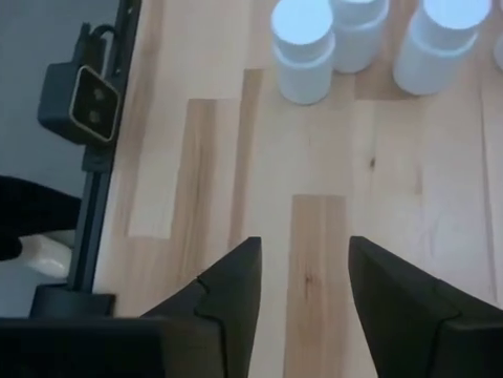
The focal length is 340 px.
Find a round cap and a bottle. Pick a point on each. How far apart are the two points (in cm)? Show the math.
Round cap: pixel (301, 19), depth ≈ 19.3 cm
Bottle: pixel (441, 37), depth ≈ 19.1 cm
Difference across the image ≈ 8.0 cm
Depth difference = 19.3 - 19.1 = 0.2 cm
Distance = sqrt(difference across the image^2 + depth difference^2) = sqrt(8.0^2 + 0.2^2) = 8.0 cm
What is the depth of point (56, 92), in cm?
22.1
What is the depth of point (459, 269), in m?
0.220
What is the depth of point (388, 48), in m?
0.261
